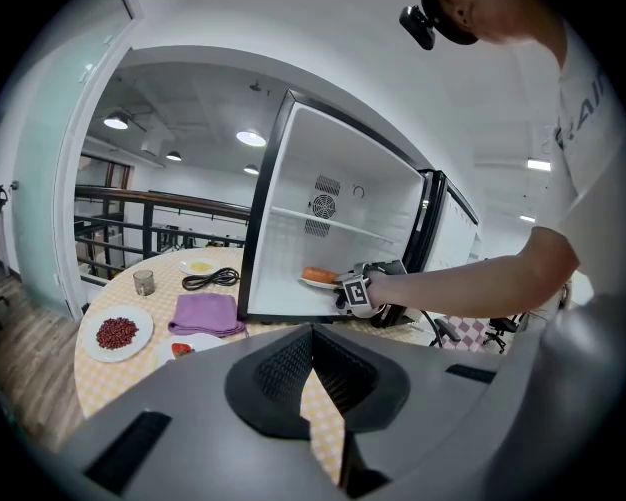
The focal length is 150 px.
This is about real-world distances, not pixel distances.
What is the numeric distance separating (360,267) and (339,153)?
270mm

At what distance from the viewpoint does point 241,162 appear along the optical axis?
3365 mm

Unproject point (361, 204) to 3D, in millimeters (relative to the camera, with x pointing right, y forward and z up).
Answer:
(170, 502, 162)

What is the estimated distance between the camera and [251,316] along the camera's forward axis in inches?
10.85

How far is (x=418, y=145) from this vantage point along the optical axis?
4.057 ft

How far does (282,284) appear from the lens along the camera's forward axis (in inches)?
16.44

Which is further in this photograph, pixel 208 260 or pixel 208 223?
pixel 208 223

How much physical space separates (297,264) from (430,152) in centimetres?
206.7

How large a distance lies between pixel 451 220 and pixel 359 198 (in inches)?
11.78

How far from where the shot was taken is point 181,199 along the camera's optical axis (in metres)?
0.745

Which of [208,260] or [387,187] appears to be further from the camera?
[208,260]

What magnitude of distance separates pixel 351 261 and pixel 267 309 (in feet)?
1.160

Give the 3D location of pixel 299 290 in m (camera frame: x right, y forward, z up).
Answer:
(-0.038, 0.412, -0.112)

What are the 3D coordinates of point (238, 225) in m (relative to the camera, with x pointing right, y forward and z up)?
(-2.304, 4.369, 0.776)

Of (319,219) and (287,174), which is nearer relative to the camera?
(319,219)

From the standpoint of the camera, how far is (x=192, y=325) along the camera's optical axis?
0.708 feet

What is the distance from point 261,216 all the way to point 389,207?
0.372 m

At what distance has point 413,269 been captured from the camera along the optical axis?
1.118 feet

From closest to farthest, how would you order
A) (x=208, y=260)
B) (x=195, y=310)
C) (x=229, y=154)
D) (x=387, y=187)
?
(x=195, y=310) < (x=387, y=187) < (x=208, y=260) < (x=229, y=154)

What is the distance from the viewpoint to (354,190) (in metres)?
0.479

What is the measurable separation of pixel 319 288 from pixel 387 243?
0.789 feet

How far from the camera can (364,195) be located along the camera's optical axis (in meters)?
0.497

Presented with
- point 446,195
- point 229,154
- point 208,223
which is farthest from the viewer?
point 208,223
